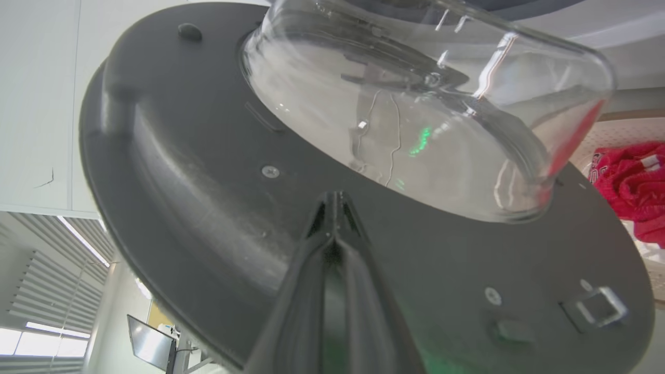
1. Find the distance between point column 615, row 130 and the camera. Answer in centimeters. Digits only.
38.2
